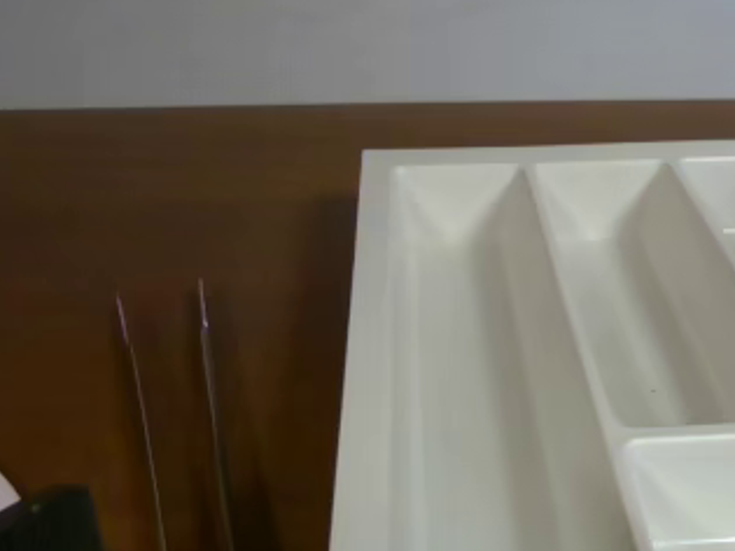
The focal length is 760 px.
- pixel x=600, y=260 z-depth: 16 in
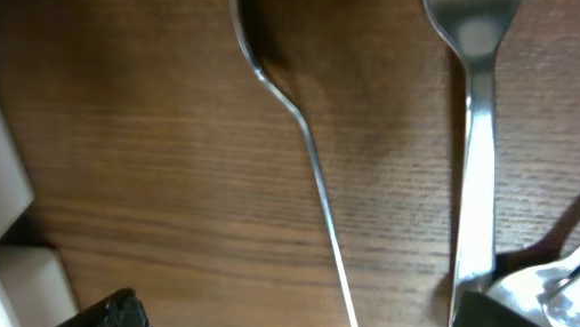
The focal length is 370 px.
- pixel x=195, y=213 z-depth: 6 in
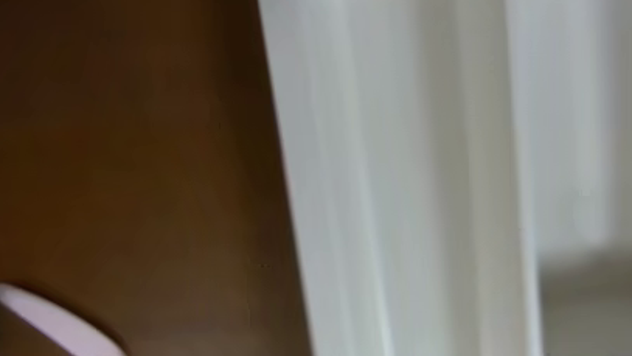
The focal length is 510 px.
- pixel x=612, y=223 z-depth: 9 in
